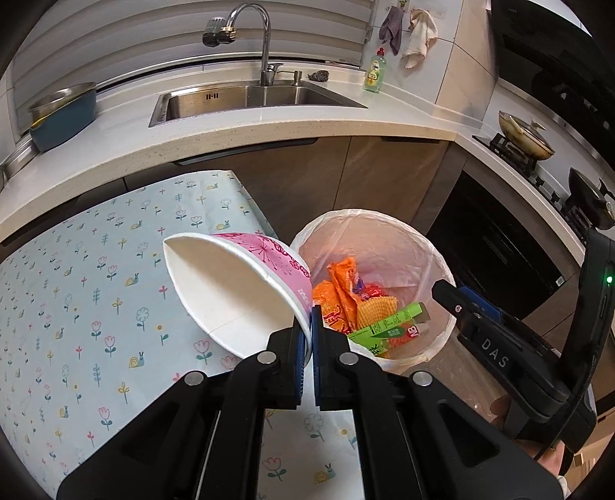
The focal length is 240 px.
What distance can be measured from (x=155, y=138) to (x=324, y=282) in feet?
1.281

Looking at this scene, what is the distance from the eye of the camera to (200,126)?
0.356m

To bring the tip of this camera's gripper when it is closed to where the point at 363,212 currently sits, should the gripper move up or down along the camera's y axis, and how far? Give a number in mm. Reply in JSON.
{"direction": "up", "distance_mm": 94}

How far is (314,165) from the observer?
53.8 centimetres

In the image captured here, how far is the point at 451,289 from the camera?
0.160 m

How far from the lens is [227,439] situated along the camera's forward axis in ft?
0.132

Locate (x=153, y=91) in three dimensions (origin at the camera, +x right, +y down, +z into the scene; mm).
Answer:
(-565, -574, 577)

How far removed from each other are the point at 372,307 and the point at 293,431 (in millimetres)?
225

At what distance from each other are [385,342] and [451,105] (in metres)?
1.015

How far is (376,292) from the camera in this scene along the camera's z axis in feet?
1.399

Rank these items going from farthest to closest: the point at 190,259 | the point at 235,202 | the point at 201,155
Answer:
1. the point at 201,155
2. the point at 235,202
3. the point at 190,259

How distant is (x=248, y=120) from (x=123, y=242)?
0.303m

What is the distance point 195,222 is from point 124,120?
458 mm

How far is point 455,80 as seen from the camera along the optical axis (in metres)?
0.647

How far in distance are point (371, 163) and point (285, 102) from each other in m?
0.438

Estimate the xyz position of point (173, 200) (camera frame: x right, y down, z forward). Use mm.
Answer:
(-205, -74, 313)

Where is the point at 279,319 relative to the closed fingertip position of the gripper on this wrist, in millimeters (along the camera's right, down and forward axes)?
(-18, 9, 15)

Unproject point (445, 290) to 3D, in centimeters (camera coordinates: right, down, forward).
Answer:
(10.8, 3.2, 16.2)

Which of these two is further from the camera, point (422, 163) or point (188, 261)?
point (422, 163)

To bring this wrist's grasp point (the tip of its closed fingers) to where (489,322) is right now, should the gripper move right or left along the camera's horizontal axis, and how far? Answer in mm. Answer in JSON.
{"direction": "right", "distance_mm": 103}

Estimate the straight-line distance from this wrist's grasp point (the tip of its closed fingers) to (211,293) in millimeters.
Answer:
65

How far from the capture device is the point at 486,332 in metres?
0.094

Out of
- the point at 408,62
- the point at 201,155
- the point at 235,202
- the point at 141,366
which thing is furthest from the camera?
the point at 408,62

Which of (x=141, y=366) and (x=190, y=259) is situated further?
(x=141, y=366)

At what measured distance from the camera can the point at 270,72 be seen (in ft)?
2.216

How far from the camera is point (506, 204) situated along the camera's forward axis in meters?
0.602

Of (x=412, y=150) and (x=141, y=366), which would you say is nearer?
(x=141, y=366)
